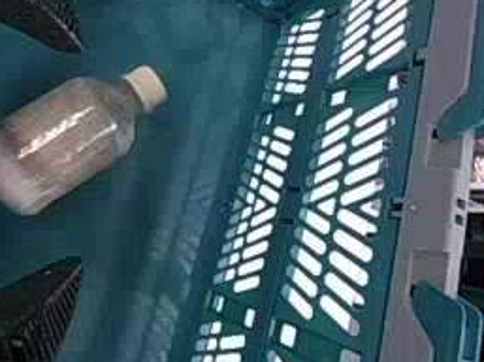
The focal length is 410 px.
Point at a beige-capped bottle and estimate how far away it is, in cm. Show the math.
Location: (63, 138)
Opposite edges: (47, 93), (98, 170)
Apparent size = √((98 − 47)² + (170 − 93)²) = 92 px
Physical size ≈ 6.0 cm
Distance = focal length × physical size / apparent size = 410 × 6.0 / 92 = 26.7 cm
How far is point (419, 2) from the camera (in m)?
0.267
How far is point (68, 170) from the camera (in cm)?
26.5
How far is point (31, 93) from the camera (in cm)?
32.0
